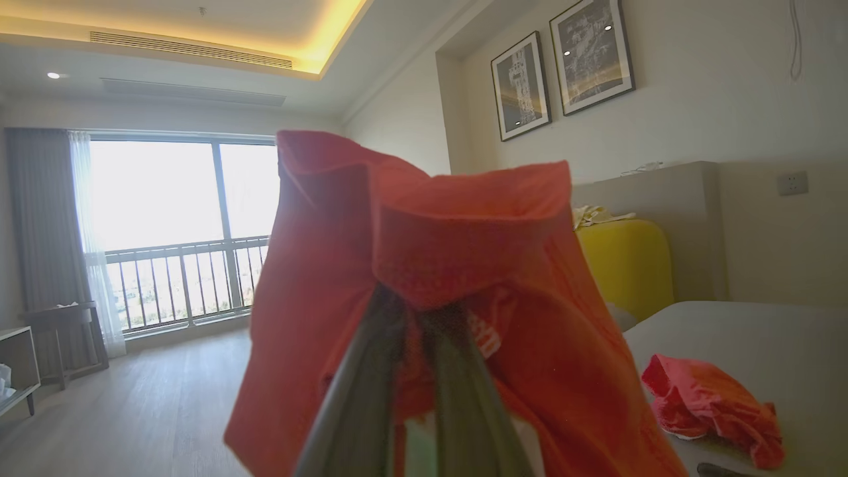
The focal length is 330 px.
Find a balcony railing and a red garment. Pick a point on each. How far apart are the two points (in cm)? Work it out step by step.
Balcony railing: pixel (187, 282), depth ≈ 302.9 cm
Red garment: pixel (702, 403), depth ≈ 41.5 cm
Difference across the image ≈ 261.0 cm
Depth difference = 302.9 - 41.5 = 261.4 cm
Straight-line distance = √(difference across the image² + depth difference²) = √(261.0² + 261.4²) = 369.4 cm
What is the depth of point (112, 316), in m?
2.56
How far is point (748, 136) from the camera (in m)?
1.28
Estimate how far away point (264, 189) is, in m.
3.51
